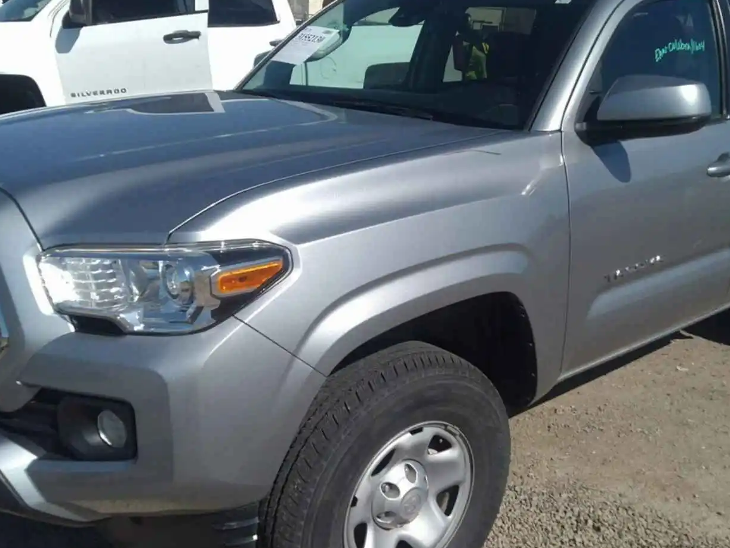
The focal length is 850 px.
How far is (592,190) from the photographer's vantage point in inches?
108

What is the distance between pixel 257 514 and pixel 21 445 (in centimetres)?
59

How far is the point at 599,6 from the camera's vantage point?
2.99 meters

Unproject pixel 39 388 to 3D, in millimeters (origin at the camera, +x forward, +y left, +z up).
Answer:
(2040, 767, -269)

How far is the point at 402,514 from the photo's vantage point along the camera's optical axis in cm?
242

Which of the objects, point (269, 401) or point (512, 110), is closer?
point (269, 401)

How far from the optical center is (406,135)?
2639 millimetres

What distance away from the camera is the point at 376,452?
227 centimetres

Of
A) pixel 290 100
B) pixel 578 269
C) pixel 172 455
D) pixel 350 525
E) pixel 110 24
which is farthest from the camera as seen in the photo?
pixel 110 24

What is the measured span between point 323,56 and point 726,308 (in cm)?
206

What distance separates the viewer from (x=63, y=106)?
3.29m

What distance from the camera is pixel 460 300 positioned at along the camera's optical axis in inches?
94.7

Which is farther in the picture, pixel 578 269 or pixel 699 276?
pixel 699 276

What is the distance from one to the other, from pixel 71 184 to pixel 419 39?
6.06ft

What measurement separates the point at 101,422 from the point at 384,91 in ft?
5.72

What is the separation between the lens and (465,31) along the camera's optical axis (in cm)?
332

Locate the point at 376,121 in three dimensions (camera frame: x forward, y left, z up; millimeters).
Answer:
(2868, -39, 510)

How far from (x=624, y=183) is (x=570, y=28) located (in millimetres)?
576

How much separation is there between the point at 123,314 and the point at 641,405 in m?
2.83

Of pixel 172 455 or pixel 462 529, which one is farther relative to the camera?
pixel 462 529

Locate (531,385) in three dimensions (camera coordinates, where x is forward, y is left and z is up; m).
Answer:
(2.79, -0.55, -0.37)

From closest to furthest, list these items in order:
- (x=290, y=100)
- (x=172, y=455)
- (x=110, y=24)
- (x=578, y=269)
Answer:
1. (x=172, y=455)
2. (x=578, y=269)
3. (x=290, y=100)
4. (x=110, y=24)

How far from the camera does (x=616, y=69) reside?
3.03 m
